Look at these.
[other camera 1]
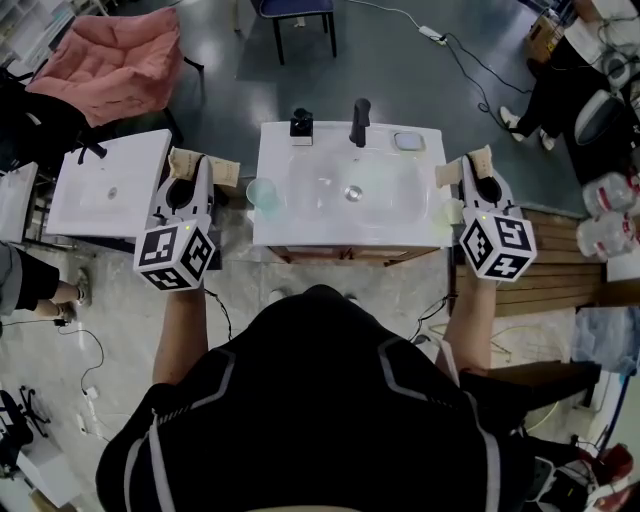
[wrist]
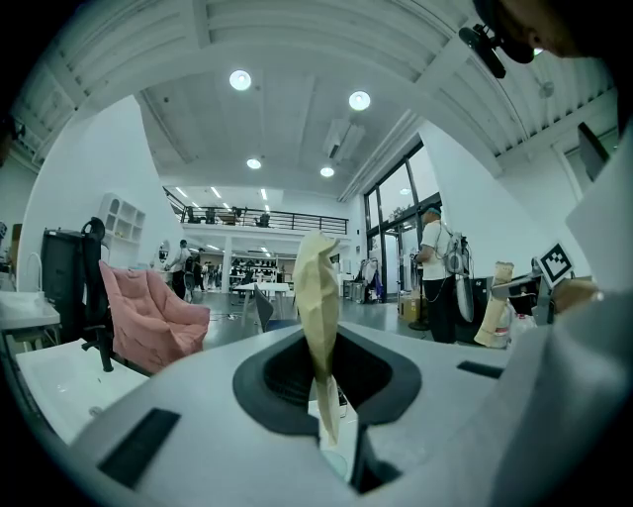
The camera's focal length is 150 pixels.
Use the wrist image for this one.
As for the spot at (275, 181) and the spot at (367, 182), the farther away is the spot at (275, 181).
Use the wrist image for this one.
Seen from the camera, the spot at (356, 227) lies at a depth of 6.03 metres.
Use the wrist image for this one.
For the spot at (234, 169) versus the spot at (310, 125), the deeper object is the spot at (234, 169).
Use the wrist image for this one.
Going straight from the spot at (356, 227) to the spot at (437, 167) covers 3.81 metres.
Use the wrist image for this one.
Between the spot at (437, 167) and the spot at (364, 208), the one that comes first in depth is the spot at (437, 167).
